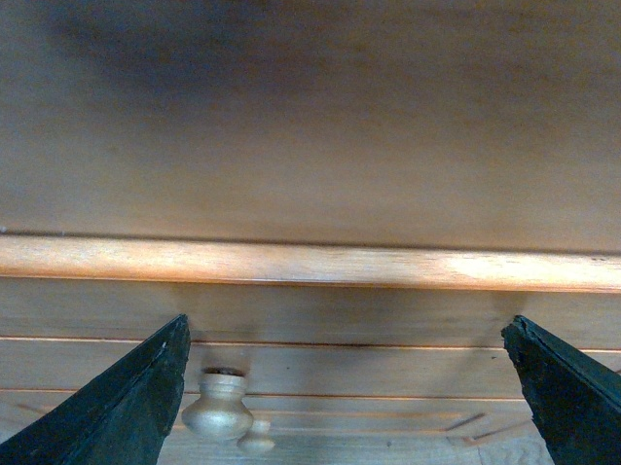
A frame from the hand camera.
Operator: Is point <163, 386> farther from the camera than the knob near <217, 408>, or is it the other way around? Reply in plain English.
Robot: The knob near <217, 408> is the more distant one.
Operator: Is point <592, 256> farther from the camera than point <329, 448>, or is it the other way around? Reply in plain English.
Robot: Point <329, 448> is the more distant one.
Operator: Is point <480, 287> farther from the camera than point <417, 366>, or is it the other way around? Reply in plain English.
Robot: Point <417, 366> is the more distant one.
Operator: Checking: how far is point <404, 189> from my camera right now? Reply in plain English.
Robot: Depth: 2.5 inches.
